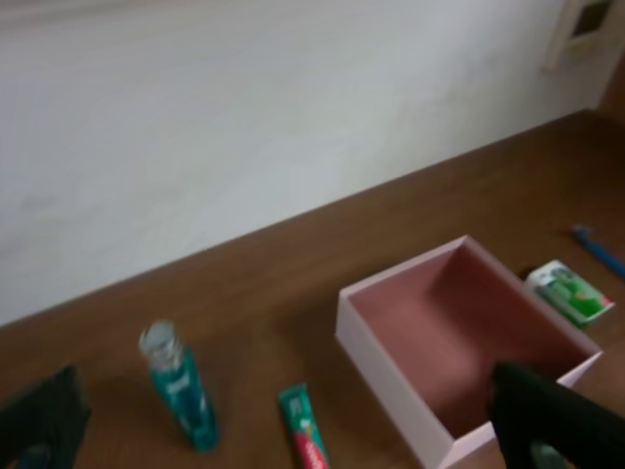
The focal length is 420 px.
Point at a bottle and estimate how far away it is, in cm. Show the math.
Position in the image: (176, 378)
Endpoints: (161, 394), (200, 379)
Size in the image = √((200 - 161)² + (394 - 379)²) = 42 px
Actual size ≈ 3.5 cm
Distance = focal length × actual size / size in the image = 420 × 3.5 / 42 = 35.0 cm
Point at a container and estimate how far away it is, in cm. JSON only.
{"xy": [439, 317], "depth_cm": 57.2}
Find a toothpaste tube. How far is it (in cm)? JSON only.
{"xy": [294, 401], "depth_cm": 47.9}
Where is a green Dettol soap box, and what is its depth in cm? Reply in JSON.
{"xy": [574, 298], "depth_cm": 55.1}
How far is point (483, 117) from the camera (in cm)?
80.3
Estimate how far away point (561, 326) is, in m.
0.455
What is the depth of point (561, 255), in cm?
64.3
